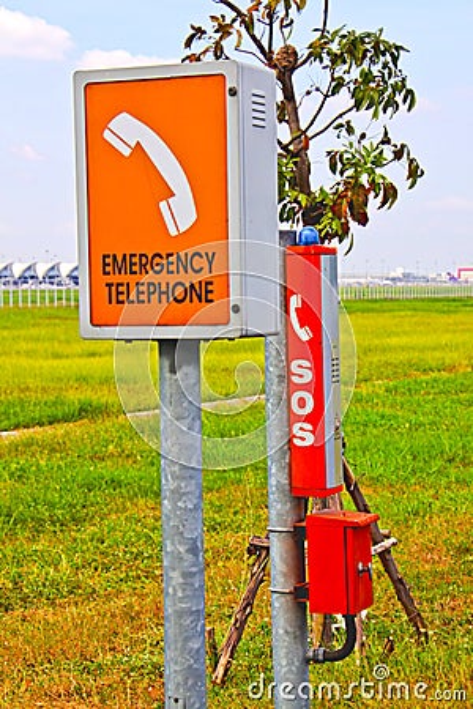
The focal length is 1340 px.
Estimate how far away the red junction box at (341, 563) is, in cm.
302.7
